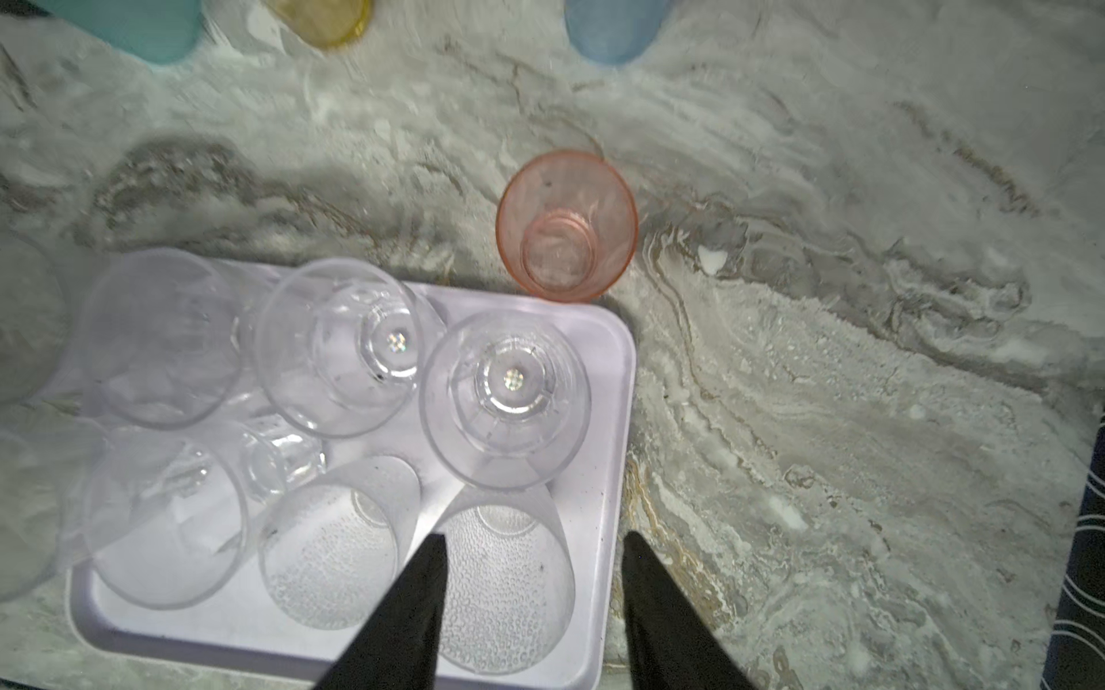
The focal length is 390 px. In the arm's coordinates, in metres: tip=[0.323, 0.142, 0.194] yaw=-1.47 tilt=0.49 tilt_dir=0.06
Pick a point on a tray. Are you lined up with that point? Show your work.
Tray: at (236, 633)
Going straight down, the gripper lands at: (533, 423)
Error right in the picture ≈ -0.211 m
Error up in the picture ≈ -0.145 m
Picture right, in the arm's axes = (cos(yaw), sin(yaw)) = (cos(-1.47), sin(-1.47)) = (0.101, -0.995)
Picture up, in the arm's axes = (-sin(yaw), cos(yaw)) = (0.995, 0.101)
Move = error right · picture right + error up · picture up = -0.211 · (0.101, -0.995) + (-0.145) · (0.995, 0.101) = (-0.166, 0.195) m
New position = tip + move = (0.323, 0.142) + (-0.166, 0.195) = (0.157, 0.337) m
Length of the move = √((-0.166)² + 0.195²) = 0.256 m
Lined up (within 0.02 m)? 0.256 ≥ 0.02, so no
